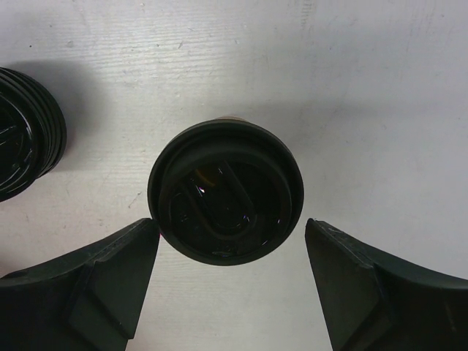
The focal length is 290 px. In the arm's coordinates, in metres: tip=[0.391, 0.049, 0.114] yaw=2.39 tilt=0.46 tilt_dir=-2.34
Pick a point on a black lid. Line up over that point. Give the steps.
Black lid: at (227, 188)
Spot straight below the gripper: (226, 206)
Error right in the picture ≈ 0.000 m
Error up in the picture ≈ 0.010 m
Picture right, in the arm's axes = (cos(yaw), sin(yaw)) = (cos(2.39), sin(2.39)) = (-0.731, 0.683)
Picture up, in the arm's axes = (-sin(yaw), cos(yaw)) = (-0.683, -0.731)
Move = error right × picture right + error up × picture up = 0.000 × (-0.731, 0.683) + 0.010 × (-0.683, -0.731) = (-0.007, -0.007) m
Goal = tip + move = (0.391, 0.049) + (-0.007, -0.007) = (0.384, 0.042) m
Distance to move = √((-0.007)² + (-0.007)²) = 0.010 m
Already lined up (within 0.02 m)? 0.010 < 0.02, so yes
